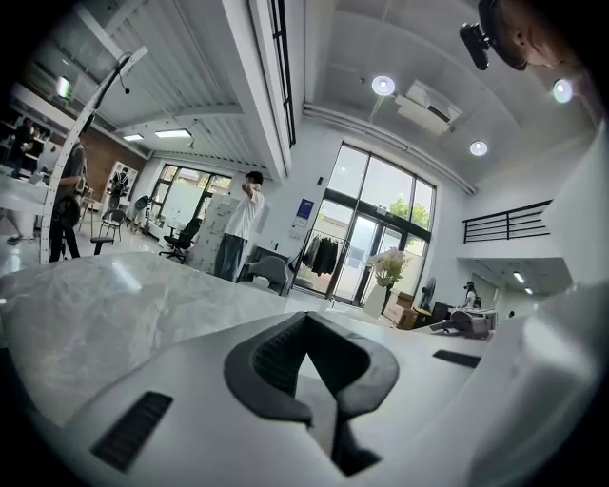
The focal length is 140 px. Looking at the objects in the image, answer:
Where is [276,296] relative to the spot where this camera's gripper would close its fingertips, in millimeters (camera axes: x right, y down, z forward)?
(-149, 208, 575)

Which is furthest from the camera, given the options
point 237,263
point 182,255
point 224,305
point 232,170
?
point 232,170

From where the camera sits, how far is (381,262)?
1.775ft

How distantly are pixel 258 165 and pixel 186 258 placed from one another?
2911 millimetres

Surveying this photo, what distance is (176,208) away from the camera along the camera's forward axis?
3.465 metres

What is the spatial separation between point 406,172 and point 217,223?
566.0 centimetres

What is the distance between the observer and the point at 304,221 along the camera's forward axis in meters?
3.405

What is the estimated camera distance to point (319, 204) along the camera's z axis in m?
3.451

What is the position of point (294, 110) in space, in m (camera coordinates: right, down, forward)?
(-0.256, -3.322, 2.836)

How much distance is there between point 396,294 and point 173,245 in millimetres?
5638

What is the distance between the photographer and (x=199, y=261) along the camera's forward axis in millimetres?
2839

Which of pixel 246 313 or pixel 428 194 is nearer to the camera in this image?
pixel 246 313

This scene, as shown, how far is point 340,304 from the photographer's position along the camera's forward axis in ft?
11.130

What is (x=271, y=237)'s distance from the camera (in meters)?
3.332

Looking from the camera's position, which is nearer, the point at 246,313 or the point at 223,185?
the point at 246,313

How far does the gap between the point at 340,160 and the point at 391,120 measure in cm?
222.1

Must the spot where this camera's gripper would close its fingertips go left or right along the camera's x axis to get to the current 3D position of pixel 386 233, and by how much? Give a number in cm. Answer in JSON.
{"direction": "right", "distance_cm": 231.3}

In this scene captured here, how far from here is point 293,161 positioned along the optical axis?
3.503 metres

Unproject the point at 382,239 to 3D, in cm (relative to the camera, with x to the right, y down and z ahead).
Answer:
(215.9, -12.8, 375.5)

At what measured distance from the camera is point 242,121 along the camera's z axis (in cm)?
184.3

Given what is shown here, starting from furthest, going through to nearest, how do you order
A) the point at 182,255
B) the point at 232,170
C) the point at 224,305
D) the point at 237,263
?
the point at 232,170 → the point at 182,255 → the point at 237,263 → the point at 224,305

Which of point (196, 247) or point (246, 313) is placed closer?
point (246, 313)

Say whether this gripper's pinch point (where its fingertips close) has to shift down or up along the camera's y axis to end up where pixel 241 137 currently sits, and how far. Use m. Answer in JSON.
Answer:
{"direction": "up", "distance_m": 2.151}

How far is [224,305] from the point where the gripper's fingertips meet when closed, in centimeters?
43.5

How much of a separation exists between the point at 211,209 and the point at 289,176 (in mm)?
2055

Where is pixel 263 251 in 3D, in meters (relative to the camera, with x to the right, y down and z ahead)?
(-0.903, 0.170, 3.053)

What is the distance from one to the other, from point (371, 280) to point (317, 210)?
2369 millimetres
